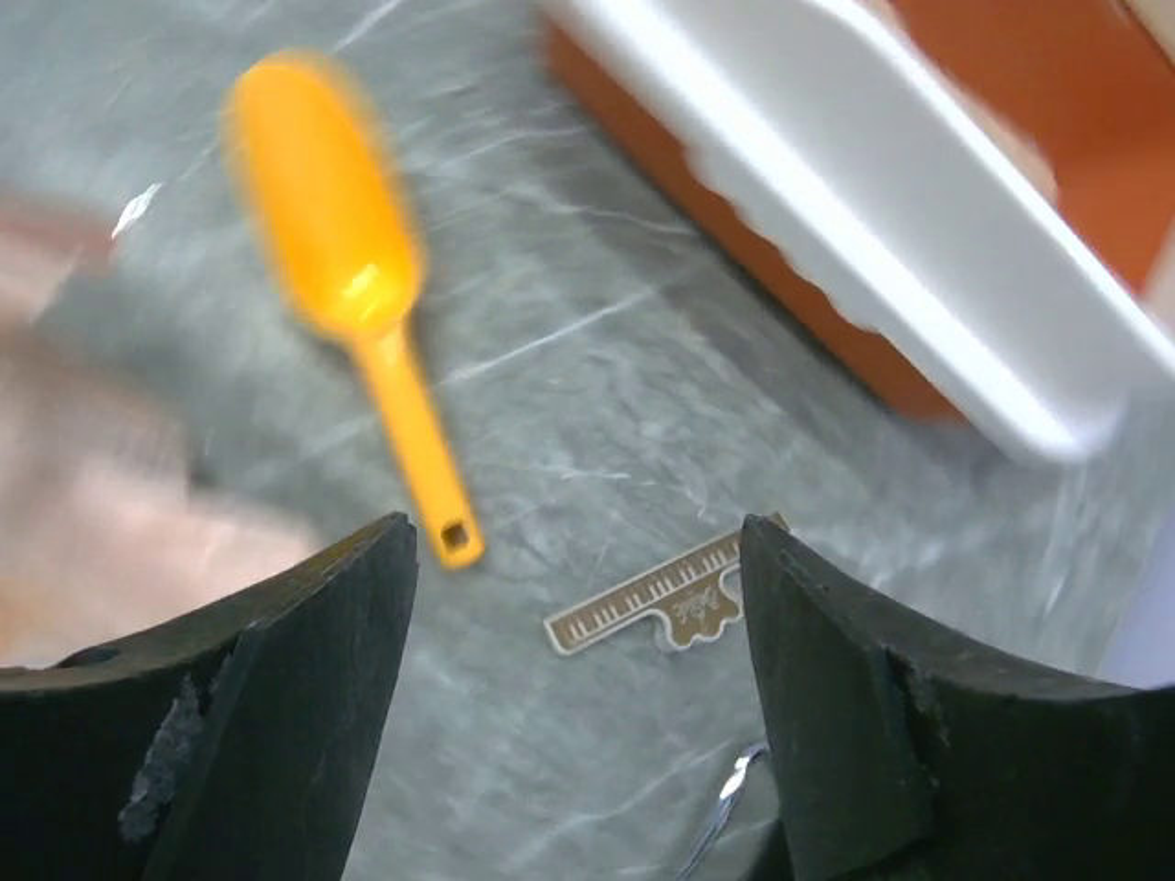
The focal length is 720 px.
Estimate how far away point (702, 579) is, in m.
0.379
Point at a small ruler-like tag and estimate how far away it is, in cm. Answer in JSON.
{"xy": [671, 597], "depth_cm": 37.2}
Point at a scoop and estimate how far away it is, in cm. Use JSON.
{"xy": [340, 202], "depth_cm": 31.5}
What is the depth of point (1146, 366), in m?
0.297
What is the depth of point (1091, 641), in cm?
48.2
